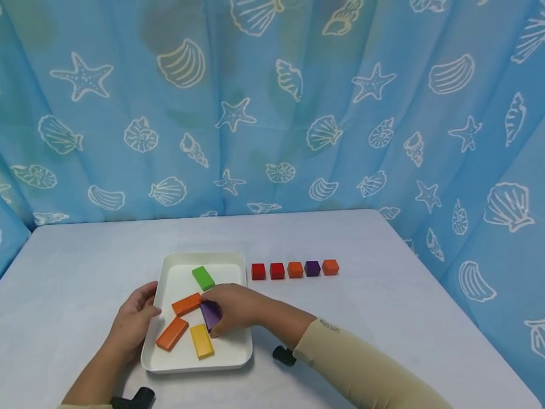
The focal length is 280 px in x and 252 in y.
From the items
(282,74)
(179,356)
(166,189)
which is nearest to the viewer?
(179,356)

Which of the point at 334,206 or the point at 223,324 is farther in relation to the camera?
the point at 334,206

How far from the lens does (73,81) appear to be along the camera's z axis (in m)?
0.505

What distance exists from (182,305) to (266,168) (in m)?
0.413

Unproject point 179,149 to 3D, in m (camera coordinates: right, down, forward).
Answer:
(-0.225, -0.146, 0.665)

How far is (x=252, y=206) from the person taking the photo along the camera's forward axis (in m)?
0.835

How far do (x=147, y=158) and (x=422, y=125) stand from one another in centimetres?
70.9

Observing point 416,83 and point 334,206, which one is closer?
point 416,83

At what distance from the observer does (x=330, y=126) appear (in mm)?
712

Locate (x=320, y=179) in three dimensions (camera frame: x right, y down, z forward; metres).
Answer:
(0.134, -0.078, 0.814)

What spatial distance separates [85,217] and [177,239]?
0.878ft

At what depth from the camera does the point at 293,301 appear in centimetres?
61.3

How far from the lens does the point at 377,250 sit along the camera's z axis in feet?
2.512

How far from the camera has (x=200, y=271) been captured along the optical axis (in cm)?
63.9

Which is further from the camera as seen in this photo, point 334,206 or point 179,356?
point 334,206

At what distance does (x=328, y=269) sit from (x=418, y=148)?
451 millimetres

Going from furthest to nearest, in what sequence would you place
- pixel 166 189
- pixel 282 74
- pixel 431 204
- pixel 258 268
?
1. pixel 431 204
2. pixel 166 189
3. pixel 258 268
4. pixel 282 74

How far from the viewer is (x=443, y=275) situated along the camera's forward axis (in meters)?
0.735

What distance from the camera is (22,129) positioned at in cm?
56.2

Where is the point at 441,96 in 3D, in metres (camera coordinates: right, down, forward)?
(0.412, -0.292, 0.716)

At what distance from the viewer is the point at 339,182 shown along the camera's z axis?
32.97 inches

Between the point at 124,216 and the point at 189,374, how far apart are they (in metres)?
0.482

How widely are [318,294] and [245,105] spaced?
498 mm
